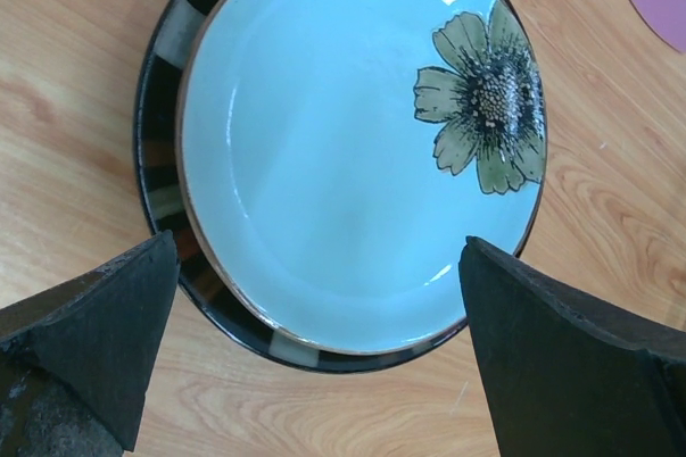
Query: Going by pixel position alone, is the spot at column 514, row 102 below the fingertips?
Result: No.
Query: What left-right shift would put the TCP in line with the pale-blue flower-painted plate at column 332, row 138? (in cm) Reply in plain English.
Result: Roughly 0.6 cm to the right.
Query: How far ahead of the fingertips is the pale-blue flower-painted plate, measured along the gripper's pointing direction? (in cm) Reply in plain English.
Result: 8.8 cm forward.
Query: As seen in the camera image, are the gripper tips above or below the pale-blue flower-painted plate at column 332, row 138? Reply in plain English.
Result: In the camera image, the gripper tips are below the pale-blue flower-painted plate at column 332, row 138.
